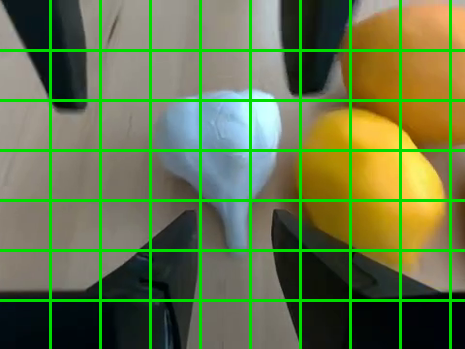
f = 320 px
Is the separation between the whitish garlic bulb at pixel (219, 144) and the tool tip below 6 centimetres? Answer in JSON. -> {"answer": true}
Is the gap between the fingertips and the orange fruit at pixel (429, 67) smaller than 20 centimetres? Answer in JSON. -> {"answer": true}
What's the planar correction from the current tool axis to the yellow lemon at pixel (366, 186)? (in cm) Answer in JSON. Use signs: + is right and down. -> {"right_cm": 5.3, "down_cm": -0.9}
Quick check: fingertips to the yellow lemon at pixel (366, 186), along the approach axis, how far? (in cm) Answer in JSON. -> {"answer_cm": 1.5}
